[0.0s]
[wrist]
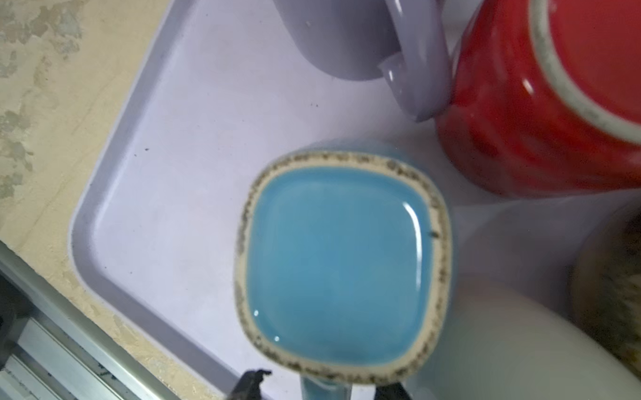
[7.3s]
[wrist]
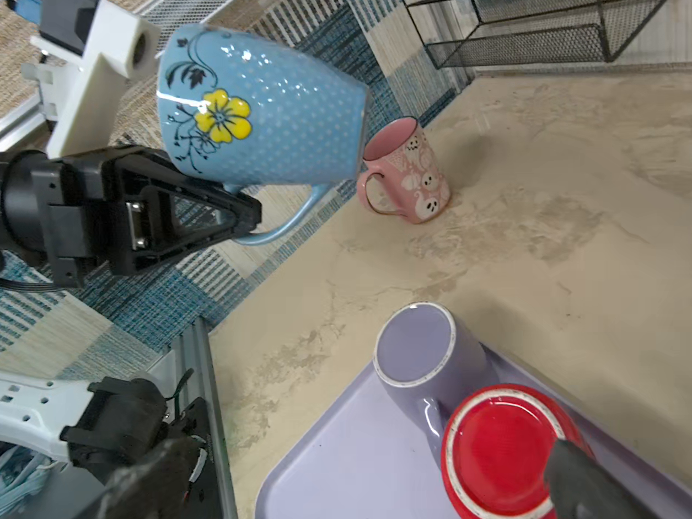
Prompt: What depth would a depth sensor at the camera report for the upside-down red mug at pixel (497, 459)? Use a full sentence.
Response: Seen from the camera, the upside-down red mug at pixel (497, 459) lies at a depth of 210 mm.

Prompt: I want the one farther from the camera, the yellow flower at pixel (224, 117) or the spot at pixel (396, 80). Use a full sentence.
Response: Of the yellow flower at pixel (224, 117) and the spot at pixel (396, 80), the more distant from the viewpoint is the spot at pixel (396, 80).

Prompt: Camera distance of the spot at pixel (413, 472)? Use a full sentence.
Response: The z-distance from the camera to the spot at pixel (413, 472) is 320 mm.

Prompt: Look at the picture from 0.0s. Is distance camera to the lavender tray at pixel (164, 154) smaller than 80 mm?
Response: Nope

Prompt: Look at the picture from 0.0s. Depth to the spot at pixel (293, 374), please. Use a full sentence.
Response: The distance from the camera to the spot at pixel (293, 374) comes out to 179 mm.

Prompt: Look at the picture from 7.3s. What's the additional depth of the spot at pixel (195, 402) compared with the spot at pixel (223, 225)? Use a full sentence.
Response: Behind the spot at pixel (223, 225), at a greater camera distance, sits the spot at pixel (195, 402), by 315 mm.

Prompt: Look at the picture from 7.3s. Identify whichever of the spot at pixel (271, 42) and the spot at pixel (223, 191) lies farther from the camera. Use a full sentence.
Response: Of the spot at pixel (271, 42) and the spot at pixel (223, 191), the camera is farther from the spot at pixel (223, 191).

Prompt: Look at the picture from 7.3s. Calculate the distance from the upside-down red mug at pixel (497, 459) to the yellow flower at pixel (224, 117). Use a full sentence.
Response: The upside-down red mug at pixel (497, 459) and the yellow flower at pixel (224, 117) sit about 231 mm from each other.

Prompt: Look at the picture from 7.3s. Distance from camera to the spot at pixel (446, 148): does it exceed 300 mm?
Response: Yep

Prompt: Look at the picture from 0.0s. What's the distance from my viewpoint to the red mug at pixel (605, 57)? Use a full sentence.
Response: Relative to the camera, the red mug at pixel (605, 57) sits at a depth of 81 mm.

